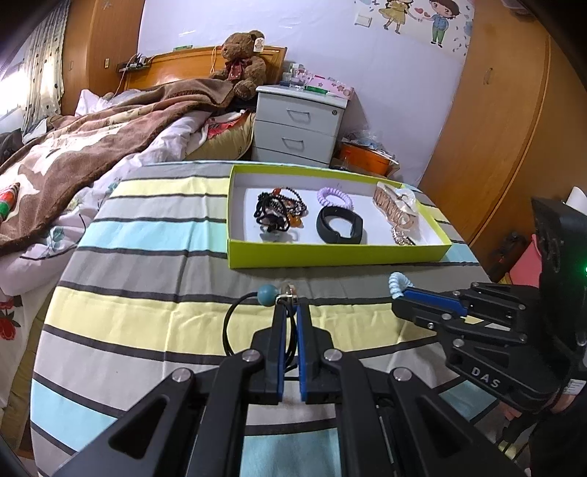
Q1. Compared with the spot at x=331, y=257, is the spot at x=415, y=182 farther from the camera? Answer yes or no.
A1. yes

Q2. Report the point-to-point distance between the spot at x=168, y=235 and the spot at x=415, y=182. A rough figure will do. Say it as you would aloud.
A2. one thousand five hundred seventy-seven millimetres

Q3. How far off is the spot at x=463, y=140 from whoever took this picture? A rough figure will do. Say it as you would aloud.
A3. seven hundred fifty-six millimetres

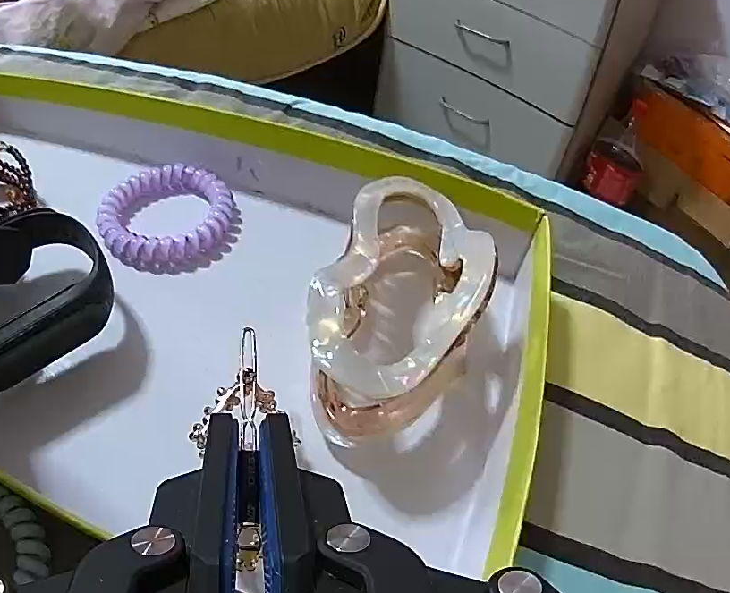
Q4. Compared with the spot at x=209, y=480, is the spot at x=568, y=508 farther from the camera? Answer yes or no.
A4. yes

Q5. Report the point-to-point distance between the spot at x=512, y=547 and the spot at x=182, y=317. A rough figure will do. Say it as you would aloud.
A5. one hundred twenty-three millimetres

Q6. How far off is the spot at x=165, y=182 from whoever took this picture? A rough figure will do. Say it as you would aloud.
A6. two hundred eight millimetres

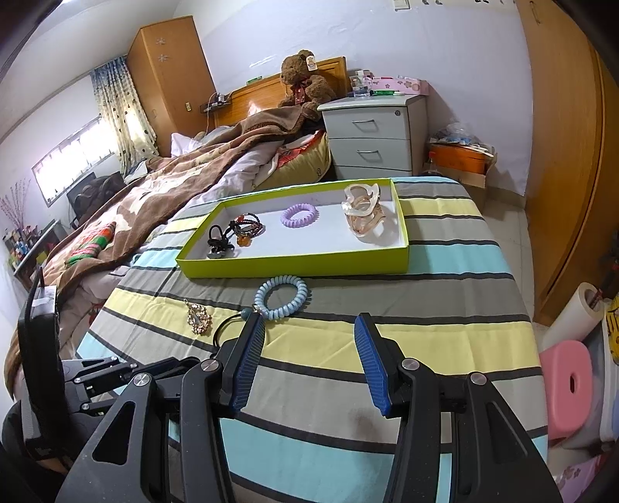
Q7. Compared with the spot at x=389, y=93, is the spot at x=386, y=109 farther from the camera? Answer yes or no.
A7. no

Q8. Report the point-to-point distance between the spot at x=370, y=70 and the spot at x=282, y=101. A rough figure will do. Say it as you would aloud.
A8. five hundred fifty-four millimetres

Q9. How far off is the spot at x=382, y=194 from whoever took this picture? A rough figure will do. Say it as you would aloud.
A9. three hundred twenty-one millimetres

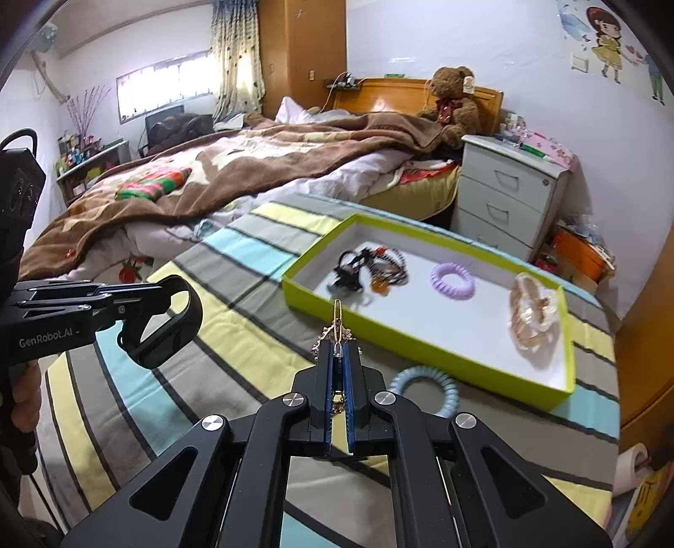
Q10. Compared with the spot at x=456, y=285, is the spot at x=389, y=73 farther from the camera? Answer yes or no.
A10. yes

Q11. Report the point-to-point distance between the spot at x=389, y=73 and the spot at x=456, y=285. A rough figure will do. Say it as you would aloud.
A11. one thousand nine hundred thirty-one millimetres

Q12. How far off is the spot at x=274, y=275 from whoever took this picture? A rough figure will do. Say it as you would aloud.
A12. two hundred eighty-seven millimetres

